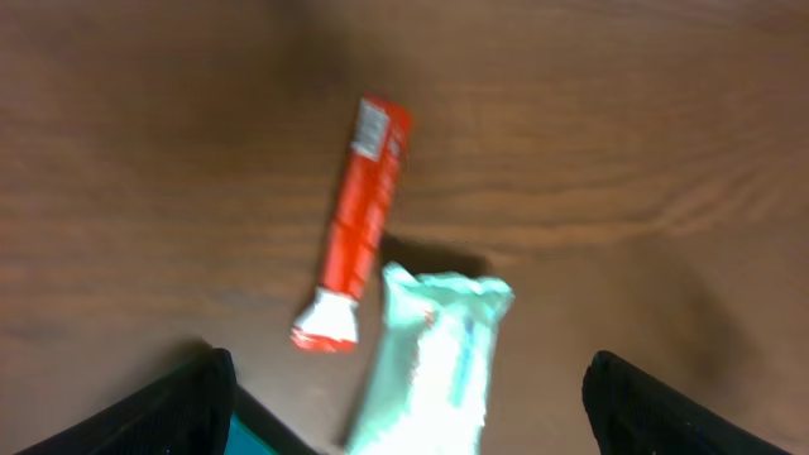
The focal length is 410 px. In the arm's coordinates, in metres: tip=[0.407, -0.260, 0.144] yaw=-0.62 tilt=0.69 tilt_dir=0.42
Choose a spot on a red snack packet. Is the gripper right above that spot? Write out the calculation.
Red snack packet: at (324, 329)
Going straight down, the gripper lands at: (306, 318)
Gap right in the picture ≈ 0.010 m
Gap up in the picture ≈ -0.006 m
Picture right, in the arm's axes = (cos(yaw), sin(yaw)) = (cos(-0.62), sin(-0.62)) = (0.814, -0.581)
Picture up, in the arm's axes = (-sin(yaw), cos(yaw)) = (0.581, 0.814)
Move = gap right · picture right + gap up · picture up = 0.010 · (0.814, -0.581) + (-0.006) · (0.581, 0.814) = (0.005, -0.011) m
New position = tip + move = (0.407, -0.260) + (0.005, -0.011) = (0.412, -0.271) m
Length of the move = √(0.005² + (-0.011)²) = 0.012 m
Lined up (within 0.02 m)? 0.012 < 0.02, so yes
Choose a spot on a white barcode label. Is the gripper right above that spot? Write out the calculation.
White barcode label: at (372, 120)
Going straight down, the gripper lands at: (306, 318)
Gap right in the picture ≈ 0.035 m
Gap up in the picture ≈ 0.116 m
Picture right, in the arm's axes = (cos(yaw), sin(yaw)) = (cos(-0.62), sin(-0.62)) = (0.814, -0.581)
Picture up, in the arm's axes = (-sin(yaw), cos(yaw)) = (0.581, 0.814)
Move = gap right · picture right + gap up · picture up = 0.035 · (0.814, -0.581) + 0.116 · (0.581, 0.814) = (0.096, 0.074) m
New position = tip + move = (0.407, -0.260) + (0.096, 0.074) = (0.503, -0.186) m
Length of the move = √(0.096² + 0.074²) = 0.121 m
Lined up (within 0.02 m)? 0.121 ≥ 0.02, so no
